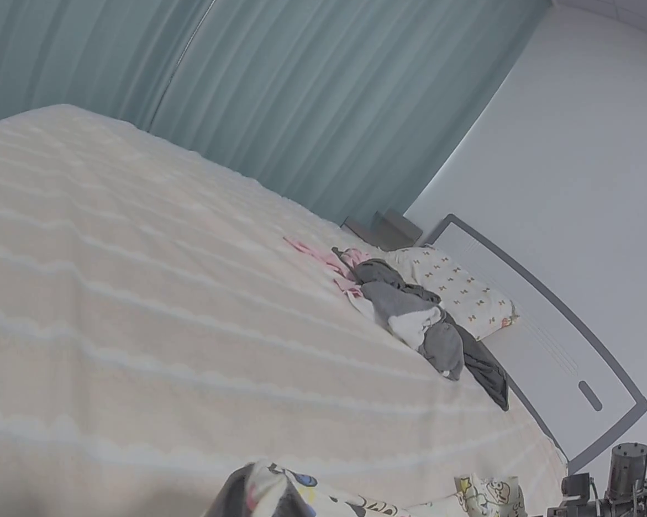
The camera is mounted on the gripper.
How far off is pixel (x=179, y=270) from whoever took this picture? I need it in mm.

318 millimetres

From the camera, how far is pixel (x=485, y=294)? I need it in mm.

1391 millimetres

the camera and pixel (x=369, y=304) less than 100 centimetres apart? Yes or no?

Yes

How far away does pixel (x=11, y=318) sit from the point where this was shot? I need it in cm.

12.6 centimetres

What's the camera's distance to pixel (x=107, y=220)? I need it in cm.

30.8 centimetres

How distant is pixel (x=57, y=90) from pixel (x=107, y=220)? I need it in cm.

110.6 centimetres

